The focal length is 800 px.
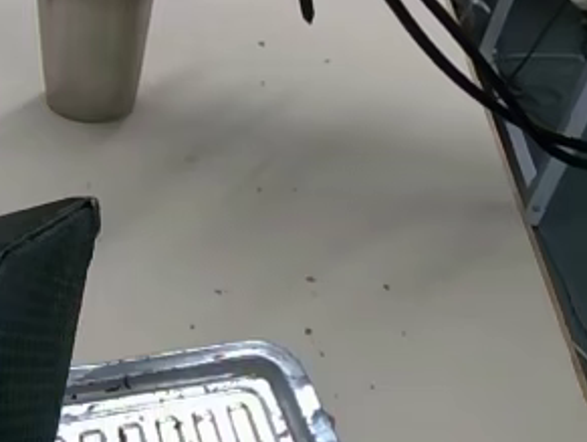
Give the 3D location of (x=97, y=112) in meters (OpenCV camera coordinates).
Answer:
(-0.098, -0.055, 0.397)

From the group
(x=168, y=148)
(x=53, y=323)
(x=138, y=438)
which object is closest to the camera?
(x=53, y=323)

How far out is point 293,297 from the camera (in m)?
0.332

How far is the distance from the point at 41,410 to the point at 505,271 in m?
0.315

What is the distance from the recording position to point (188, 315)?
0.313m

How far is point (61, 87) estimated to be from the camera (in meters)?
0.388

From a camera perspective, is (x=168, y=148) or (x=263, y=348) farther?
(x=168, y=148)

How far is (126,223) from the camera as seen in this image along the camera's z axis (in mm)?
348

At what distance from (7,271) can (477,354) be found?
0.278 m

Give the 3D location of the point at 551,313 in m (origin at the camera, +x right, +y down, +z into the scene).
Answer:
(0.116, 0.042, 0.355)

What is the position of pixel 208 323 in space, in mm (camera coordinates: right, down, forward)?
(-33, 40, 312)

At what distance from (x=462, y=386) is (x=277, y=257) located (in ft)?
0.316

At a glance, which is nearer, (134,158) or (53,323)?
(53,323)

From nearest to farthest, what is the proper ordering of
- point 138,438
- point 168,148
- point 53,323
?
1. point 53,323
2. point 138,438
3. point 168,148

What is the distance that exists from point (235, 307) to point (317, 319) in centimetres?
3.4

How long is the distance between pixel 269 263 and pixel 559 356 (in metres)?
0.130

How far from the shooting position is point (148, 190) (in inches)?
14.48

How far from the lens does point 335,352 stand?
1.028 feet

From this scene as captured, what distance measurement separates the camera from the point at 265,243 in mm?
356

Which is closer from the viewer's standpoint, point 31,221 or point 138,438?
point 31,221

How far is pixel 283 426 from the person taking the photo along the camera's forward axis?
276 millimetres

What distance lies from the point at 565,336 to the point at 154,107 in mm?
235

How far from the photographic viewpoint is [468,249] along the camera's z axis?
380 mm
